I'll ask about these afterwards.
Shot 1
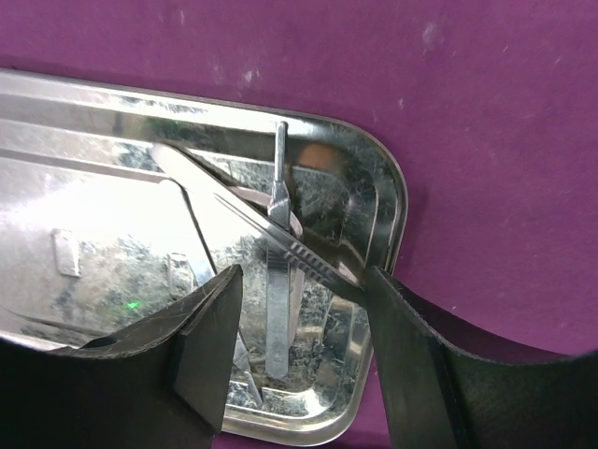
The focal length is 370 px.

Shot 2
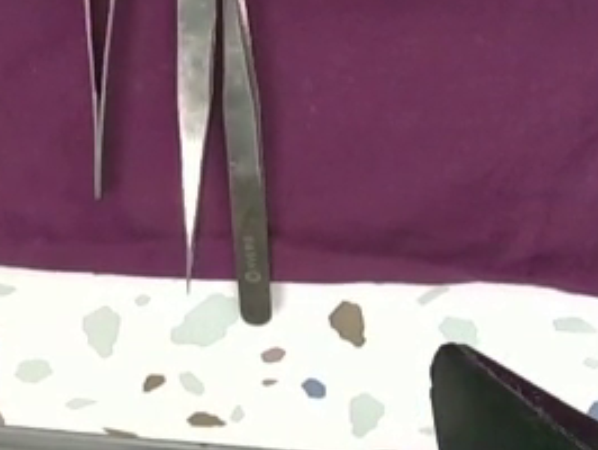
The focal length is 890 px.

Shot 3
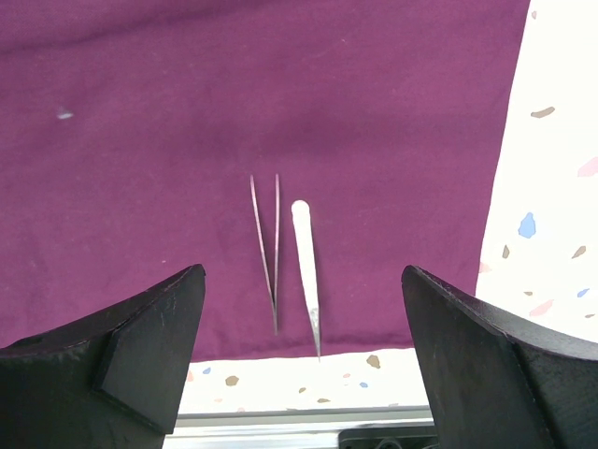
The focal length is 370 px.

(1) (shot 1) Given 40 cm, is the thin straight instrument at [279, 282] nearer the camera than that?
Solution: Yes.
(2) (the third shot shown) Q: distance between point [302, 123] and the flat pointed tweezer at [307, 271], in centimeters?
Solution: 10.2
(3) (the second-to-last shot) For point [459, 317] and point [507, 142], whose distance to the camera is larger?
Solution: point [459, 317]
